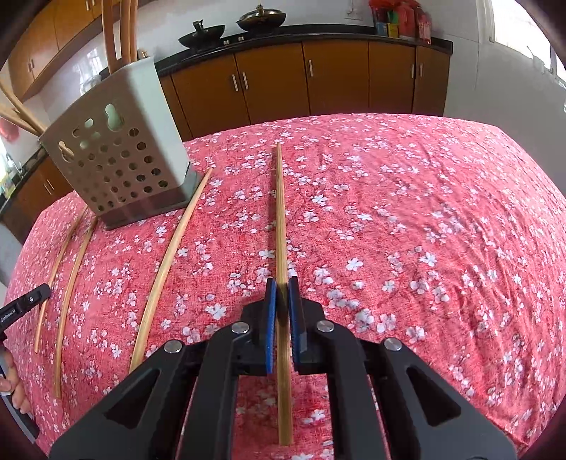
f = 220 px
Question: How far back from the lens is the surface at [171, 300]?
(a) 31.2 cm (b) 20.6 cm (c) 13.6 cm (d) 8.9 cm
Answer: (c) 13.6 cm

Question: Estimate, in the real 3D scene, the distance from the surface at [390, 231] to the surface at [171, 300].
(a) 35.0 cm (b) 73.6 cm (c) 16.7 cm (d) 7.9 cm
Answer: (c) 16.7 cm

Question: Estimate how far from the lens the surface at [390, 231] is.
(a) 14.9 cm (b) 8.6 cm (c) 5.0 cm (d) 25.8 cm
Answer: (a) 14.9 cm

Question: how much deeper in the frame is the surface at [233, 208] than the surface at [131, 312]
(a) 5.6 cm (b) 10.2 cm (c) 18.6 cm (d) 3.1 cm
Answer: (a) 5.6 cm

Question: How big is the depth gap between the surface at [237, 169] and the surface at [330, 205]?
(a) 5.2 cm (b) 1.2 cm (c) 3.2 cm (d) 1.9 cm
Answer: (a) 5.2 cm

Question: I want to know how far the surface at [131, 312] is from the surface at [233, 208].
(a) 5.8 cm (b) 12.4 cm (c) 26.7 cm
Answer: (b) 12.4 cm

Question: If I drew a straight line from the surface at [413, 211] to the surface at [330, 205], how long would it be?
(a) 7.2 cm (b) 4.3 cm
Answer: (a) 7.2 cm

